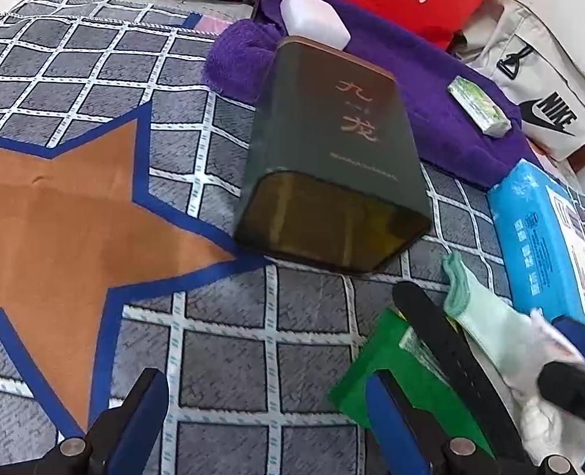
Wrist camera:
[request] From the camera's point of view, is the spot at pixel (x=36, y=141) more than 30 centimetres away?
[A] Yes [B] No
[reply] [B] No
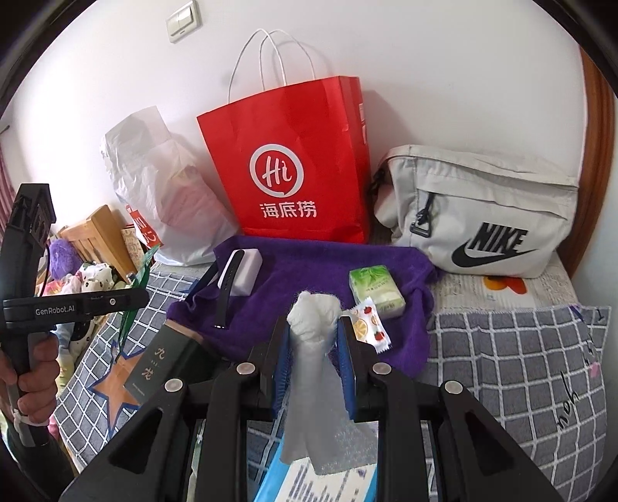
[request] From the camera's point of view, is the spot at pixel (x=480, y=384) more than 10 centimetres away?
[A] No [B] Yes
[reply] [B] Yes
